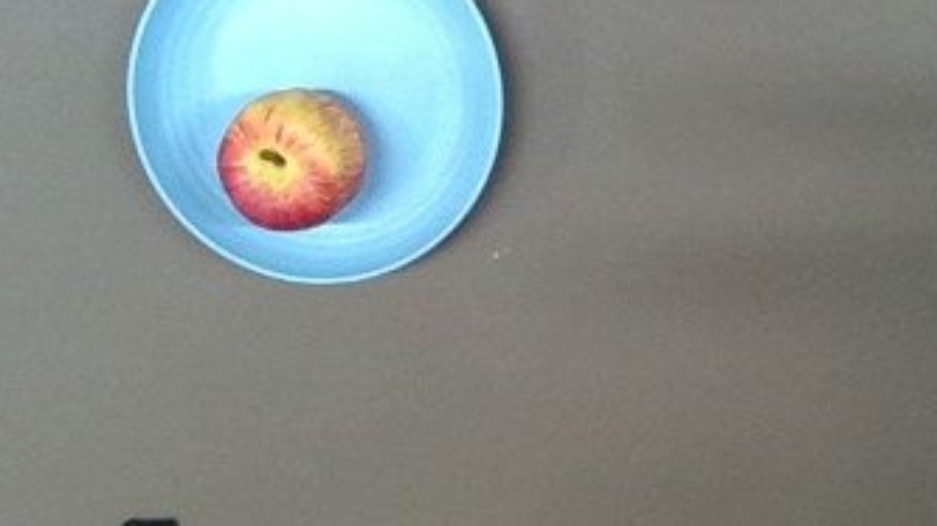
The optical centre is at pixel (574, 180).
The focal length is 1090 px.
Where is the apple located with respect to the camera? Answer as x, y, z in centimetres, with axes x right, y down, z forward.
(-13.8, -1.1, 54.0)

